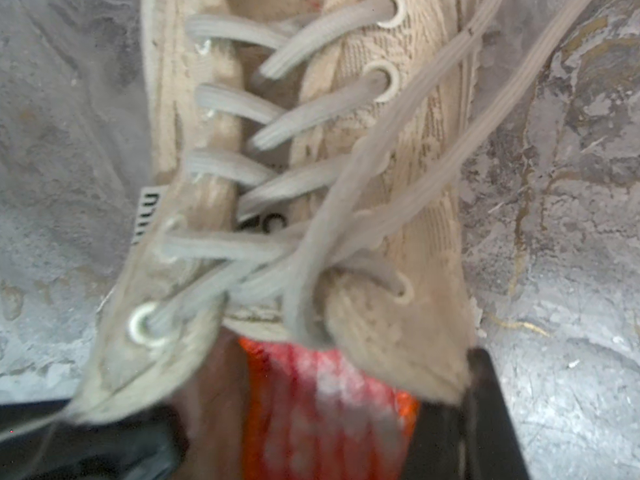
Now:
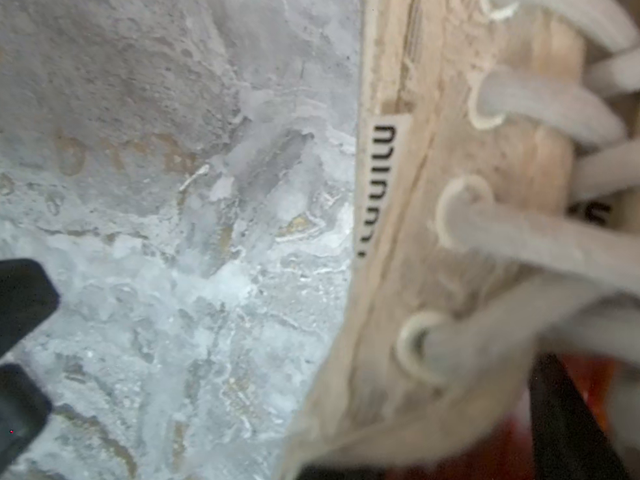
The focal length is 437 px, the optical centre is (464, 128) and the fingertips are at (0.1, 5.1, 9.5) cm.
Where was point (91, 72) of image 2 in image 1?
[27, 228]
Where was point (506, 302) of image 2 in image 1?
[194, 284]
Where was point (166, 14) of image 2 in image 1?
[79, 170]
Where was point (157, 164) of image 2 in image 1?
[78, 293]
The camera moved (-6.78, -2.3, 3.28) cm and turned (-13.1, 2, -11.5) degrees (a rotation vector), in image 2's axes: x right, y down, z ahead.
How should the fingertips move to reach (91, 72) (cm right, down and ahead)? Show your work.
Same point in image 1: (27, 228)
Lens distortion: small
Corrected for the turn = (27, 228) rotated by (13.1, -2, 11.5) degrees = (-5, 36)
Shift in x = -5 - 91 = -96 px
Pixels from centre = -5 - 464 = -469 px
Depth = (focal length · move right - pixels from centre · move ahead) / shift = (437 · (-6.78) - (-469) · 3.28) / (-96) = (-2962.86 - (-1538.32)) / (-96) = -1424.54 / (-96) = 14.8 cm
Right of the camera = (x - centre x) · depth / focal length = (91 - 464) · 14.8 / 437 = -12.6 cm
Down from the camera = (y - centre y) · depth / focal length = (72 - 128) · 14.8 / 437 = -1.9 cm
From the fingertips = (right, down, depth) - fingertips = (-12.6, -1.9, 14.8) - (0.1, 5.1, 9.5) = (-12.7, -7.0, 5.3) cm
Would closing now pinch that exact spot? no
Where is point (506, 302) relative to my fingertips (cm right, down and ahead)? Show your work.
Same point in image 1: (194, 284)
Lens distortion: small
Corrected for the turn = (194, 284) rotated by (13.1, -2, 11.5) degrees = (168, 125)
Shift in x = 168 - 506 = -338 px
Pixels from centre = 168 - 464 = -296 px
Depth = (focal length · move right - pixels from centre · move ahead) / shift = (437 · (-6.78) - (-296) · 3.28) / (-338) = (-2962.86 - (-970.88)) / (-338) = -1991.98 / (-338) = 5.9 cm
Right of the camera = (x - centre x) · depth / focal length = (506 - 464) · 5.9 / 437 = 0.6 cm
Down from the camera = (y - centre y) · depth / focal length = (302 - 128) · 5.9 / 437 = 2.3 cm
From the fingertips = (right, down, depth) - fingertips = (0.6, 2.3, 5.9) - (0.1, 5.1, 9.5) = (0.5, -2.8, -3.6) cm
Would closing now pinch that exact spot? no
